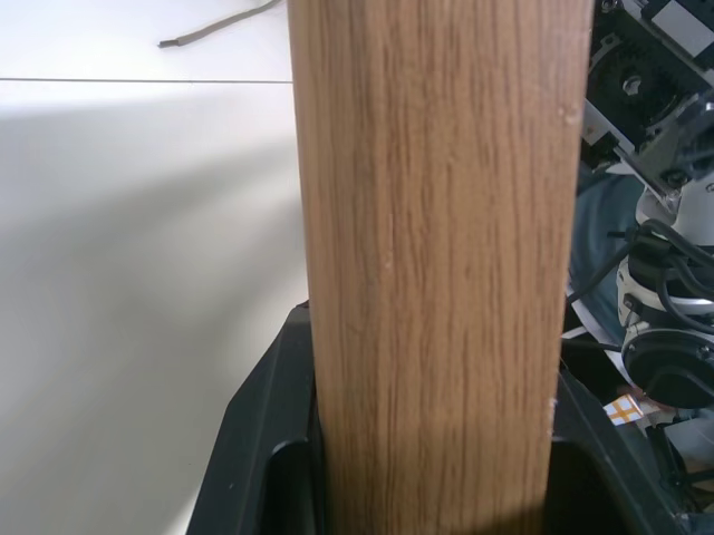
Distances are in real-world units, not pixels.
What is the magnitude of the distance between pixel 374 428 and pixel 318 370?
0.037ft

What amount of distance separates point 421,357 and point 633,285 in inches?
11.84

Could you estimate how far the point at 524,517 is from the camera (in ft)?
0.20

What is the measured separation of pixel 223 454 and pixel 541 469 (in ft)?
0.14

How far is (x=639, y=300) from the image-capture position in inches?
11.58

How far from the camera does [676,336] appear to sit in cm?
28.1

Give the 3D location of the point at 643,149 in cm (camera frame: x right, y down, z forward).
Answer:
(9.6, -4.0, 14.7)

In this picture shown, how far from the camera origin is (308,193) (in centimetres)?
6.4

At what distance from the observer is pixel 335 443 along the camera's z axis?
61 mm

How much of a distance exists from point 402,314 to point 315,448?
2.4 cm

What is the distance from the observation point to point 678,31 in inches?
4.92

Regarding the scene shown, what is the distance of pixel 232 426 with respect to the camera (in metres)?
0.07

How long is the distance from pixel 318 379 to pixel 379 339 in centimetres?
1.3

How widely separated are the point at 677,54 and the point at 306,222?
5.28 inches

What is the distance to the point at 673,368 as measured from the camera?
28.7 centimetres

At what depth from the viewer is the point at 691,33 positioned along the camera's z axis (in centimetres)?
12.4

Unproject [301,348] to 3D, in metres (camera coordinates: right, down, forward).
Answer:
(-0.009, 0.013, 0.073)

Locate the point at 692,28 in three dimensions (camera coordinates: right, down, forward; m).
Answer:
(0.095, -0.069, 0.123)
